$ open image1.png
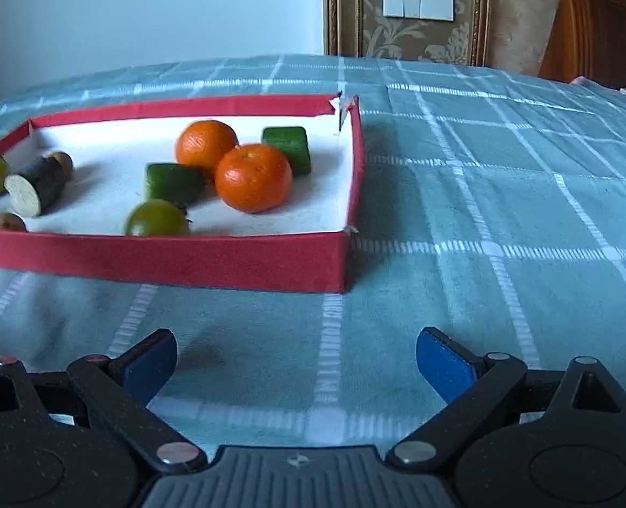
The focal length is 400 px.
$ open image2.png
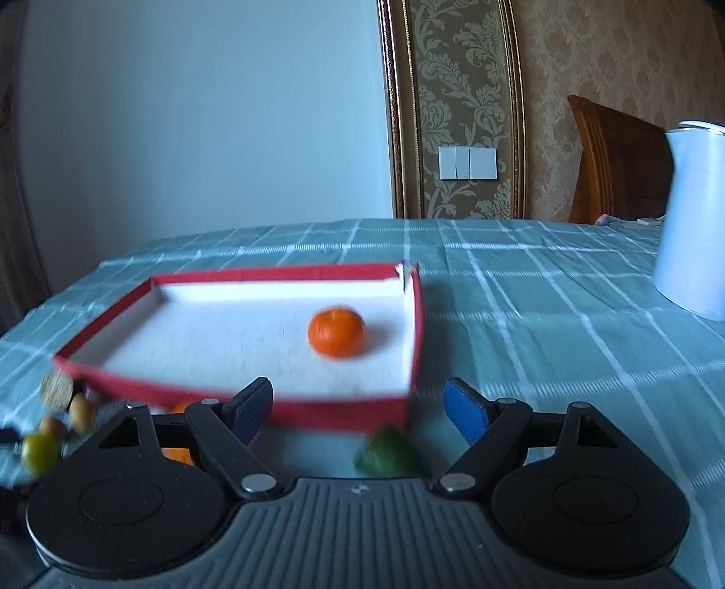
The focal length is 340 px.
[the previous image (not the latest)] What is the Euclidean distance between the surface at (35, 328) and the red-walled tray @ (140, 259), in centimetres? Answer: 6.7
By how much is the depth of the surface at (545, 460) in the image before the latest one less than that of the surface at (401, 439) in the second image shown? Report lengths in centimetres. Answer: 10.5
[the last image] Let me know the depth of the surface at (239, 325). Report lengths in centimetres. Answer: 31.1
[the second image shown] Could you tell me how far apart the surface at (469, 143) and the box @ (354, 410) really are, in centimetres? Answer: 83.7
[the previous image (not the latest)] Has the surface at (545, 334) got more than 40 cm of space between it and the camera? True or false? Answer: false
